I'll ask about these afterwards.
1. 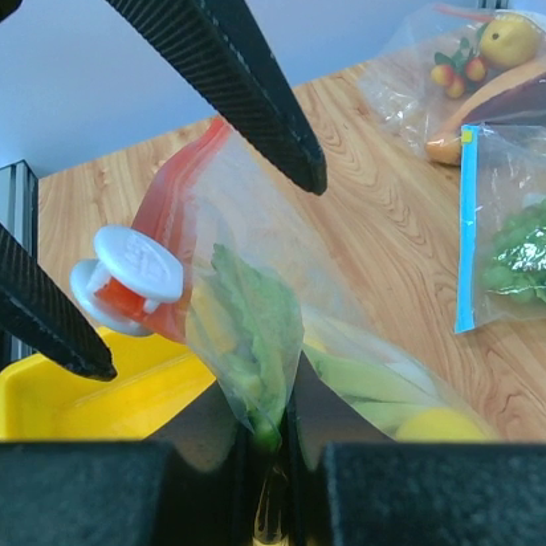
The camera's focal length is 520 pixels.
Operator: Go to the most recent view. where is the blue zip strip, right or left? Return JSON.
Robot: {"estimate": "right"}
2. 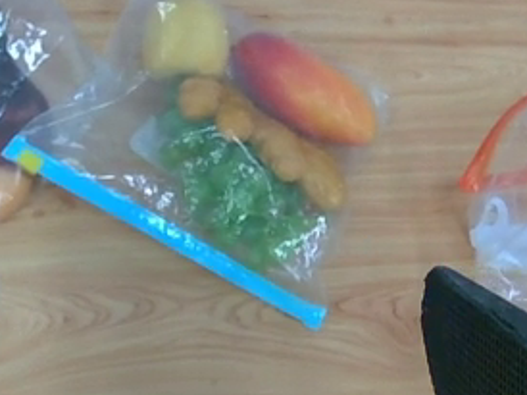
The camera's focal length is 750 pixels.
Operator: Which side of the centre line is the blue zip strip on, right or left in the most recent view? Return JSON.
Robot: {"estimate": "left"}
